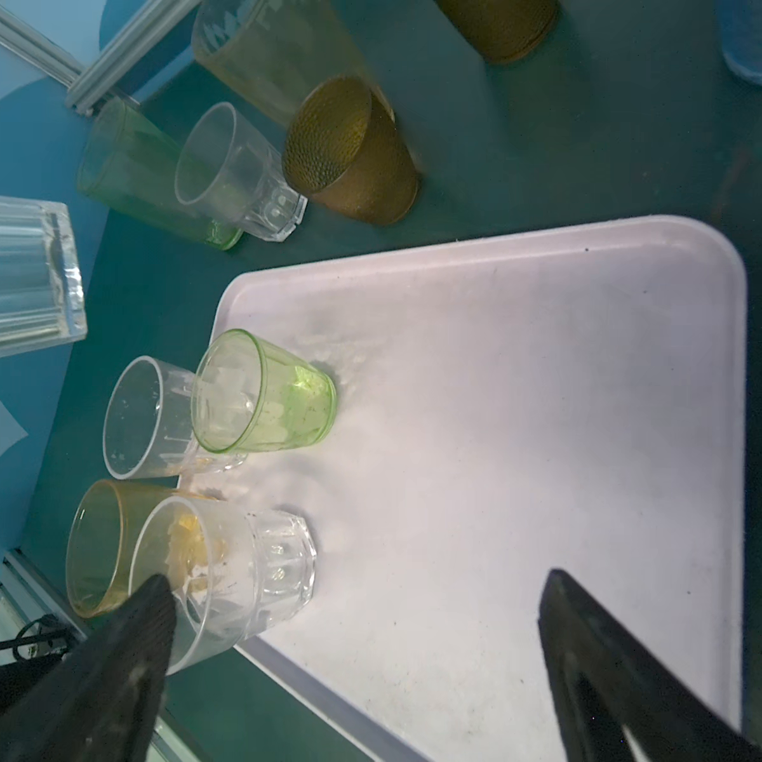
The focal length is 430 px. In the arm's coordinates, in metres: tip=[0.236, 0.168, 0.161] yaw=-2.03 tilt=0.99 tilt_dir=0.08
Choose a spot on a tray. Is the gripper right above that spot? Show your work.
Tray: pixel (534, 363)
Spot straight below the gripper: (540, 563)
Error right in the picture ≈ 0.011 m
Error up in the picture ≈ 0.093 m
Picture right, in the arm's axes = (cos(yaw), sin(yaw)) = (cos(-2.03), sin(-2.03)) = (-0.443, -0.896)
Picture up, in the arm's axes = (-sin(yaw), cos(yaw)) = (0.896, -0.443)
Move = error right × picture right + error up × picture up = 0.011 × (-0.443, -0.896) + 0.093 × (0.896, -0.443) = (0.078, -0.051) m
Goal = tip + move = (0.236, 0.168) + (0.078, -0.051) = (0.314, 0.117) m
Distance to move = √(0.078² + (-0.051)²) = 0.093 m
Lined up (within 0.02 m)? 0.093 ≥ 0.02, so no
